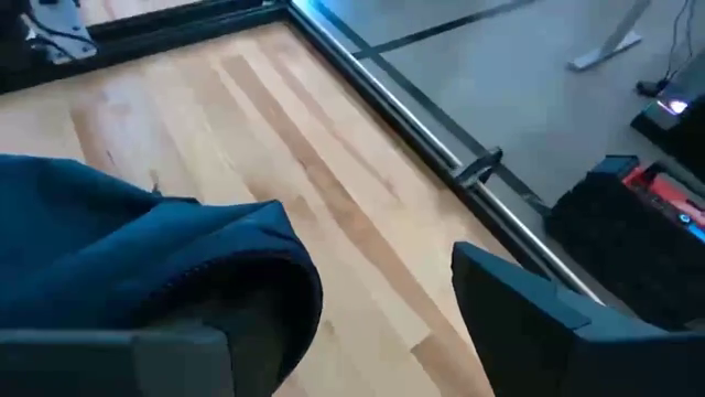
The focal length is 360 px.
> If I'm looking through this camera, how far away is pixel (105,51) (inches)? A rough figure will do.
roughly 20 in
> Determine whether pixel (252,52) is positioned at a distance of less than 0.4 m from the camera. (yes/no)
no
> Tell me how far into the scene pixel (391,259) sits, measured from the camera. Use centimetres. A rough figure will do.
roughly 38 cm
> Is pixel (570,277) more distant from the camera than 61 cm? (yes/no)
no
